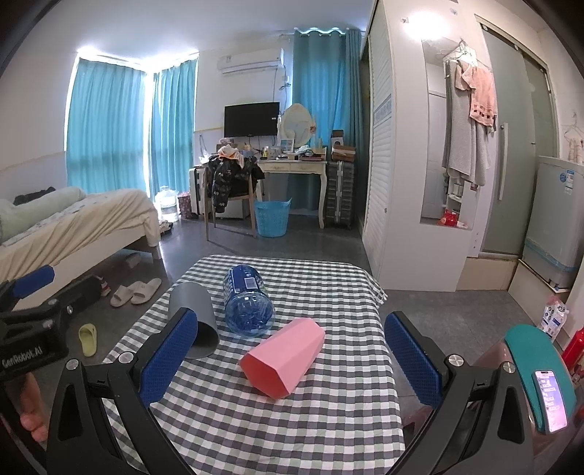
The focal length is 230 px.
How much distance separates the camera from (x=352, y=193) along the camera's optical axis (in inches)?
87.07

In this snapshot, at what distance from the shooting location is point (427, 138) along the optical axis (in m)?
0.923

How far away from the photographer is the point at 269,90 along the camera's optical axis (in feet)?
7.554

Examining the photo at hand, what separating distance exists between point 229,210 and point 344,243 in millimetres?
1434

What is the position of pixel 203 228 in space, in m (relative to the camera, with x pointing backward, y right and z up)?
(-2.351, -0.968, 0.188)

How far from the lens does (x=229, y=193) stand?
5.927ft

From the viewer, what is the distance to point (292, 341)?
231 millimetres

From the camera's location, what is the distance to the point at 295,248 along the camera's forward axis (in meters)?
1.898

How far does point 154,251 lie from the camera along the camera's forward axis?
1.575 meters

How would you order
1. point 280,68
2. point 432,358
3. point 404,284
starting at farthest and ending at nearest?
1. point 280,68
2. point 404,284
3. point 432,358

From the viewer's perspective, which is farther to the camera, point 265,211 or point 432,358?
point 265,211

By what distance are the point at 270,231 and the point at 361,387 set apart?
1920 mm

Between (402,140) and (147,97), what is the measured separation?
3780mm

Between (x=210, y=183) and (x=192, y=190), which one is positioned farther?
(x=192, y=190)

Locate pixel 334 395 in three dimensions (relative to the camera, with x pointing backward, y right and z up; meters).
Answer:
(-0.213, 0.049, -0.172)

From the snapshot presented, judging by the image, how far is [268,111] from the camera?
2.377 metres

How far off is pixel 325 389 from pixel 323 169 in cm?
218.7

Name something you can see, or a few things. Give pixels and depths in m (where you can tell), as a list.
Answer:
- grey cup [192, 295]: 0.289 m
- blue water bottle [248, 303]
- teal stand [527, 349]
- pink faceted cup [283, 356]: 0.209 m
- checked tablecloth [255, 420]: 0.184 m
